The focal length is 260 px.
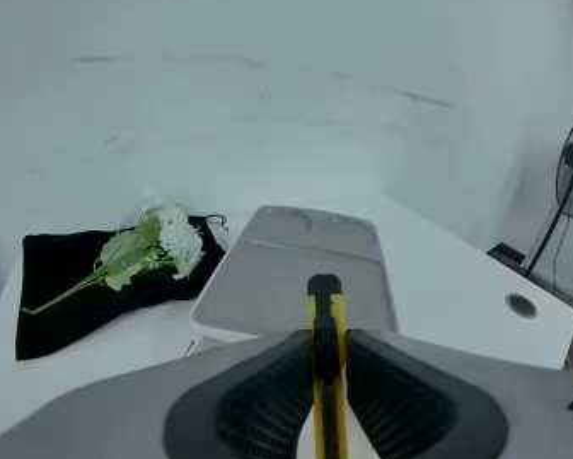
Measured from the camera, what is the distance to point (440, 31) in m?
0.536

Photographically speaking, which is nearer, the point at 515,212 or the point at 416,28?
the point at 416,28

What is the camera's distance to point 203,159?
0.473 m

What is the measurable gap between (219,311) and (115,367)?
15.4 centimetres

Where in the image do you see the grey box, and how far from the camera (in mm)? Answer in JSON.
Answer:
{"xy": [294, 275], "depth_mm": 294}

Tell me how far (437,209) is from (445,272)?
65.3cm

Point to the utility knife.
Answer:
(328, 395)

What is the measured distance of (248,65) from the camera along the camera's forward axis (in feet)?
1.362

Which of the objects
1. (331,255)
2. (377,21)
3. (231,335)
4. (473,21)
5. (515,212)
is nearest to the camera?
(231,335)

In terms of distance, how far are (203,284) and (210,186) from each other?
224 millimetres

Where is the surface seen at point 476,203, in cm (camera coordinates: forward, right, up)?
(117.5, 104.0, 12.7)

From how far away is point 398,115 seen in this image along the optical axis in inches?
24.79

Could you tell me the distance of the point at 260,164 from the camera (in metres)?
0.531

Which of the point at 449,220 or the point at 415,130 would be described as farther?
the point at 449,220

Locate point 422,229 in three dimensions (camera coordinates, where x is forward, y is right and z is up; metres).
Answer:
(0.583, 0.336, -0.004)

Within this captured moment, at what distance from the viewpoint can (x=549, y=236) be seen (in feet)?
4.261

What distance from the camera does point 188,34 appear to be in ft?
1.141

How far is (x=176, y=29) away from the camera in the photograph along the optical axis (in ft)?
1.102

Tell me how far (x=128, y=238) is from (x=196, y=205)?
184 millimetres
